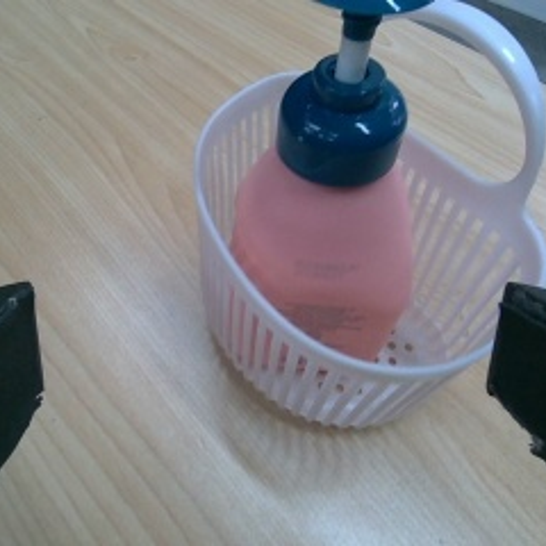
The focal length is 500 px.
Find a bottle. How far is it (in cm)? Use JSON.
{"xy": [321, 212], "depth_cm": 15.3}
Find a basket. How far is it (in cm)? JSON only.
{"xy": [481, 246], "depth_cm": 18.6}
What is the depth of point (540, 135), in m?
0.149
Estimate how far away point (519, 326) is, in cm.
8.2
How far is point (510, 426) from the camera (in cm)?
21.9
